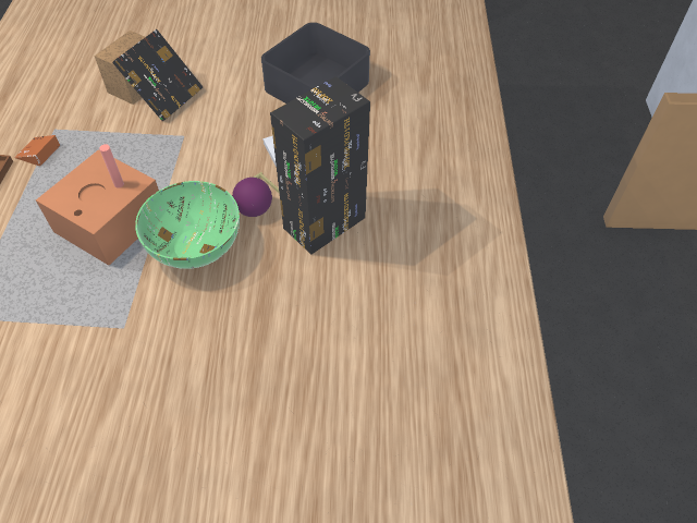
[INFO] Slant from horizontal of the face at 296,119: 0°
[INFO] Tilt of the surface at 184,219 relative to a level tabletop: 39°
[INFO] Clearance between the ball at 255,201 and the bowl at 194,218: 0.010m
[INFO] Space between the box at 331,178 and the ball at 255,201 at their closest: 0.028m
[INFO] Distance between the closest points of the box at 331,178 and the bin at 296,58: 0.165m
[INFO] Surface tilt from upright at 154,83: 43°
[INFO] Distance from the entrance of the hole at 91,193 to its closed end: 0.005m
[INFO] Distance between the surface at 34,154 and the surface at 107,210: 0.226m
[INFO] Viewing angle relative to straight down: 37°
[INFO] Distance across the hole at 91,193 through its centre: 0.036m
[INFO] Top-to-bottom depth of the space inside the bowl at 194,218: 0.057m
